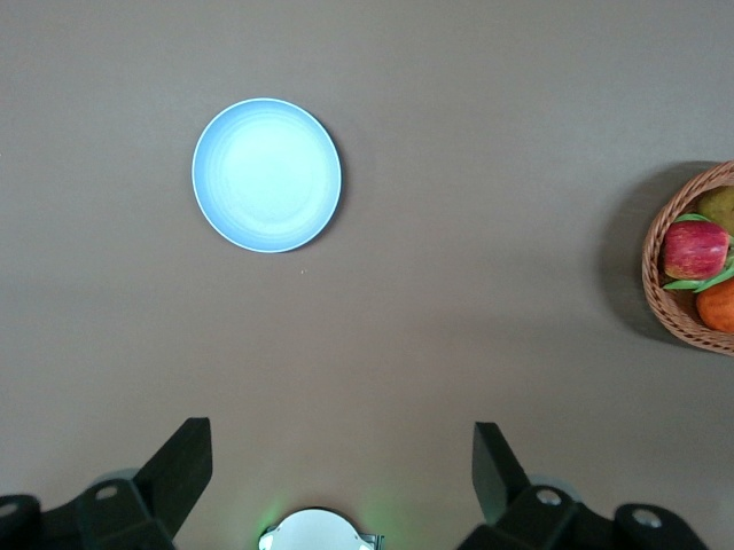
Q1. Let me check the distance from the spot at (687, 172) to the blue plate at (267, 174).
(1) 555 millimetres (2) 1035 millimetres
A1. (1)

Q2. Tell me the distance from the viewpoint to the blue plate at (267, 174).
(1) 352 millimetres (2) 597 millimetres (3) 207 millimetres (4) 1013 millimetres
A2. (2)

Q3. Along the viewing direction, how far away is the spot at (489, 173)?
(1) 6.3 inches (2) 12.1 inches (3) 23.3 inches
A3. (3)

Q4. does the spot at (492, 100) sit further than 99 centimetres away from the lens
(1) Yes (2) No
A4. (2)

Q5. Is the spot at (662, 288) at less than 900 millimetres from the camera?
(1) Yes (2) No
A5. (1)

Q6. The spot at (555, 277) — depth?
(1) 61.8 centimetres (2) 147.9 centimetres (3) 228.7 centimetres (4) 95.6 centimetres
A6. (1)

